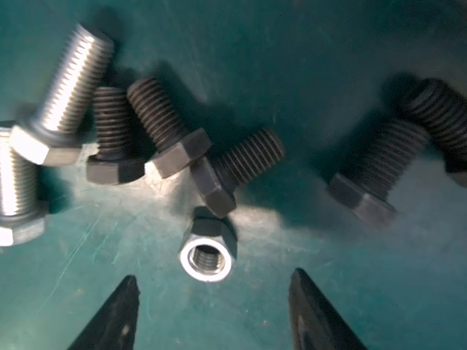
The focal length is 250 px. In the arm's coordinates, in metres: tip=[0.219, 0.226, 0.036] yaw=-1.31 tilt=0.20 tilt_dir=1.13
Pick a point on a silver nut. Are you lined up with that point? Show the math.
Silver nut: at (205, 253)
Where the gripper would land: (209, 263)
Error right in the image ≈ -0.002 m
Error up in the image ≈ 0.001 m
Image right, in the arm's axes = (cos(yaw), sin(yaw)) = (cos(-1.31), sin(-1.31)) = (0.258, -0.966)
Image up, in the arm's axes = (-sin(yaw), cos(yaw)) = (0.966, 0.258)
Move = error right × image right + error up × image up = -0.002 × (0.258, -0.966) + 0.001 × (0.966, 0.258) = (0.000, 0.002) m
Goal = tip + move = (0.219, 0.226) + (0.000, 0.002) = (0.219, 0.228) m
Distance to move = √(0.000² + 0.002²) = 0.002 m
Lined up (within 0.02 m)? 0.002 < 0.02, so yes
